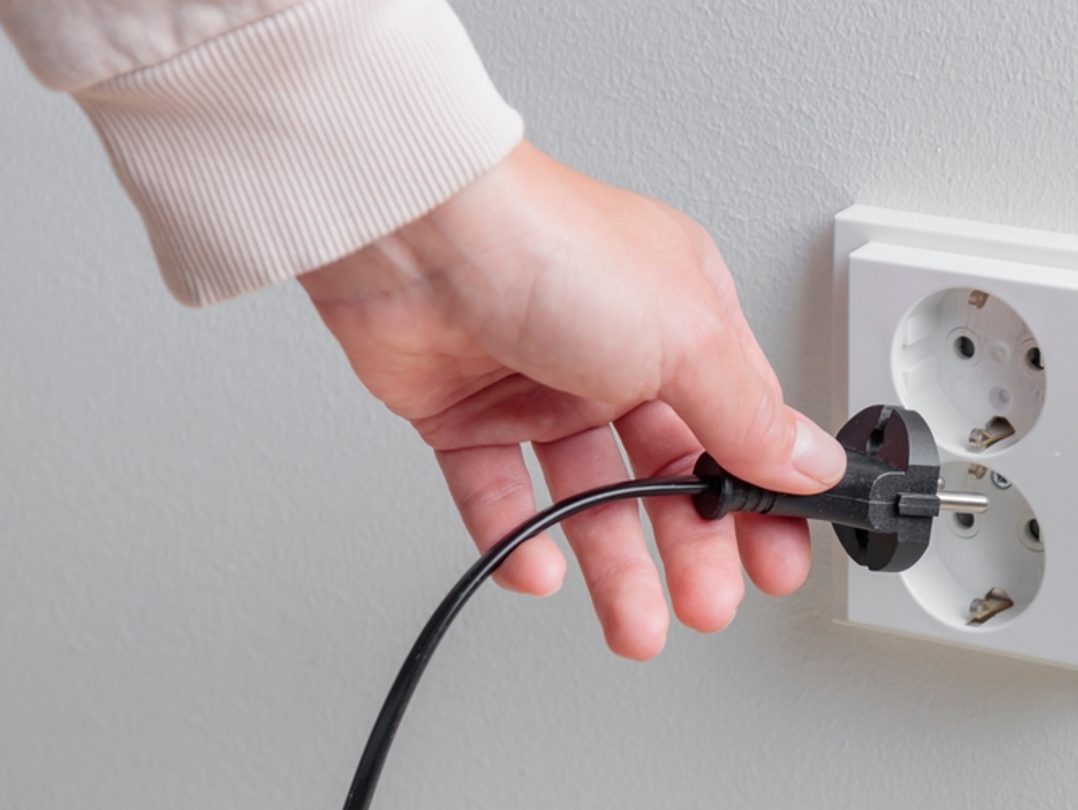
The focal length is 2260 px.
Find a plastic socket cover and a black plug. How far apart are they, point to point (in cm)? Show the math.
Plastic socket cover: pixel (1023, 433), depth ≈ 55.8 cm
Black plug: pixel (865, 493), depth ≈ 54.0 cm
Difference in the image plane ≈ 4.3 cm
Depth difference = 55.8 − 54.0 = 1.8 cm
Distance = √(difference in the image plane² + depth difference²) = √(4.3² + 1.8²) = 4.7 cm
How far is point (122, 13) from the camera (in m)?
0.470
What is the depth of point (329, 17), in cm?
46.4
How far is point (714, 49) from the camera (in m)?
0.602
